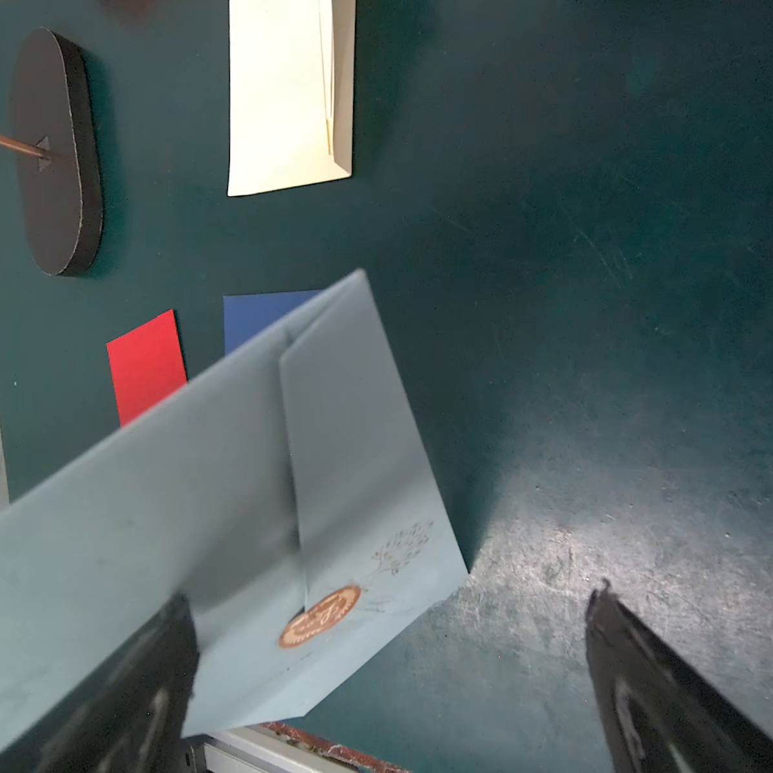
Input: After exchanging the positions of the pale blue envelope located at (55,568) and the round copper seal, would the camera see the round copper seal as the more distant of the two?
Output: no
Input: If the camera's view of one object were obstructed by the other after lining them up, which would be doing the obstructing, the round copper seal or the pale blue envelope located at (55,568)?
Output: the pale blue envelope
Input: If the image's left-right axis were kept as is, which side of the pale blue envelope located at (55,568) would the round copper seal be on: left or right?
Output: right
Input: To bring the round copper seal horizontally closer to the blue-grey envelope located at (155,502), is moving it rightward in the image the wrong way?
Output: yes
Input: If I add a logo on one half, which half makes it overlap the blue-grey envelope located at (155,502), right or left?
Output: left
